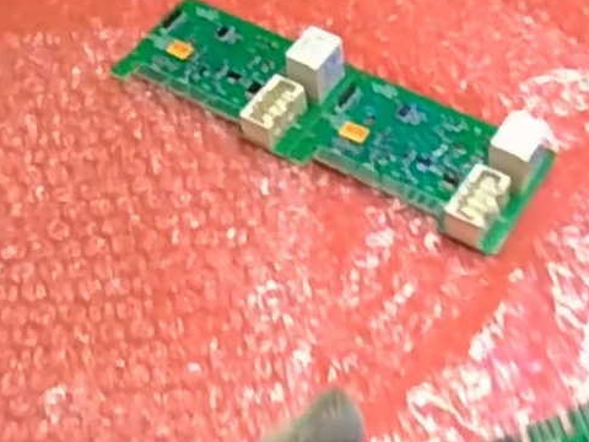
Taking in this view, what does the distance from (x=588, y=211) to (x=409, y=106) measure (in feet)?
0.317

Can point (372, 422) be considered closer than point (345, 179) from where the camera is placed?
Yes

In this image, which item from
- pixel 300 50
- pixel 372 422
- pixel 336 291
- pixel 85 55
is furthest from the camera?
pixel 85 55

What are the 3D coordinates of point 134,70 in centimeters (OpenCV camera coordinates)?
(-7.4, -7.0, 46.0)

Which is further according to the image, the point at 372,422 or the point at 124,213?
the point at 124,213

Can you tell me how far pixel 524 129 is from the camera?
388 millimetres

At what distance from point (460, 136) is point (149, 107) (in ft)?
0.463

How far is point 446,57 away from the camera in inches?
17.35

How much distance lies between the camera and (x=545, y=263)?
363mm

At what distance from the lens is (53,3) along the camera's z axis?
499 mm

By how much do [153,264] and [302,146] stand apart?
0.270ft

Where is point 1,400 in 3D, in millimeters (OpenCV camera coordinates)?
(-107, 66, 367)

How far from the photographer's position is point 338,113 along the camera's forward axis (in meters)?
0.432

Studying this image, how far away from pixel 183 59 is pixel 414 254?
0.496ft

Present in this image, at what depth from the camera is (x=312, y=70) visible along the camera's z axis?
1.389ft

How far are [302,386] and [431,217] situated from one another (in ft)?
0.294

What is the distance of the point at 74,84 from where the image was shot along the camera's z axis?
1.508 ft

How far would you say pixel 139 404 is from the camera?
36.0 cm

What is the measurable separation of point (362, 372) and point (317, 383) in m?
0.017

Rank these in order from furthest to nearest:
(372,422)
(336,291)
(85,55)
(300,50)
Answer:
1. (85,55)
2. (300,50)
3. (336,291)
4. (372,422)

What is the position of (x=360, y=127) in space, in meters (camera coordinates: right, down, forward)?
(0.029, -0.041, 0.425)

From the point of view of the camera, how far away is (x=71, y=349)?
377 millimetres

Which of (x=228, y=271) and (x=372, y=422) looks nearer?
(x=372, y=422)
